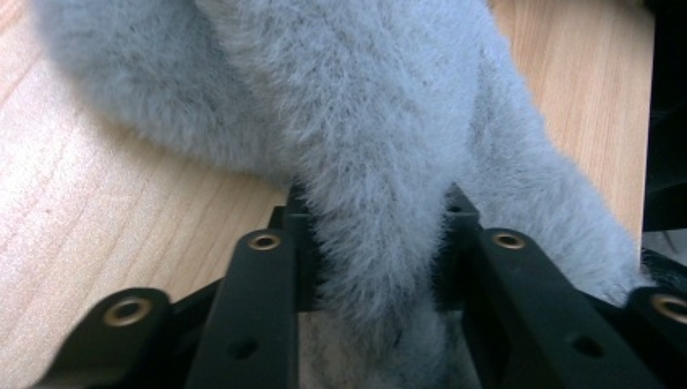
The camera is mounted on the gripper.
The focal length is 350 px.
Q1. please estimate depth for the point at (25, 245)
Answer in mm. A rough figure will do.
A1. 84 mm

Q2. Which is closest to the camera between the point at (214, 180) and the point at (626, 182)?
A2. The point at (214, 180)

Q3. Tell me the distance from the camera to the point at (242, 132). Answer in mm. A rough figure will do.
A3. 96 mm

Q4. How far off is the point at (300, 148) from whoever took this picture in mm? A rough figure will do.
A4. 86 mm

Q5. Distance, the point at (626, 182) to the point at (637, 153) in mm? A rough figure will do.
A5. 28 mm

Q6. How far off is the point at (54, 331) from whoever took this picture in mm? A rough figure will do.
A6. 82 mm

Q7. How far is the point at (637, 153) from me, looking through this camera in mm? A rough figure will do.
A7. 203 mm

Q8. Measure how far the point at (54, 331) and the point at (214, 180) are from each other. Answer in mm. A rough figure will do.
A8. 51 mm

